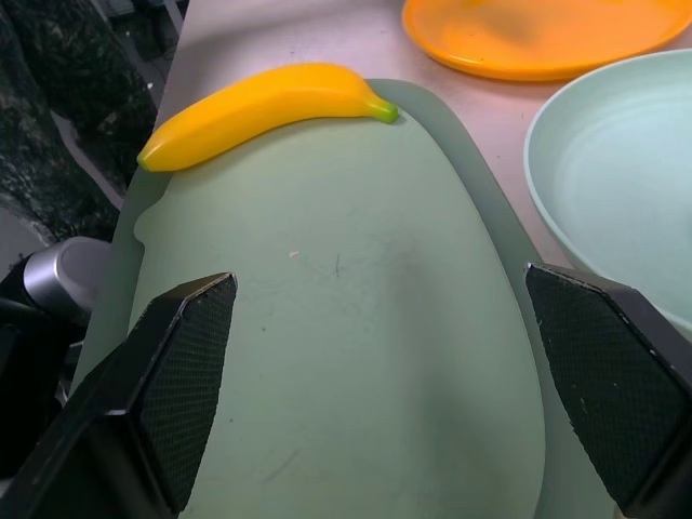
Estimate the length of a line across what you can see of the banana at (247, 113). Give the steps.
True size ≈ 13.3 cm
Endpoints: (152, 135), (368, 87)
Apparent size = √((368 − 152)² + (135 − 87)²) = 221 px
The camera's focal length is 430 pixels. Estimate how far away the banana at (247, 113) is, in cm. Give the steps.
Depth = focal length × true size / apparent size = 430 × 13.3 / 221 = 25.9 cm
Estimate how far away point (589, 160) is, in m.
0.216
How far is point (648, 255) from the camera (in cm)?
18.0
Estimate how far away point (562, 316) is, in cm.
8.5
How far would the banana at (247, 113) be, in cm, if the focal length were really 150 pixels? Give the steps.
Depth = focal length × true size / apparent size = 150 × 13.3 / 221 = 9.0 cm
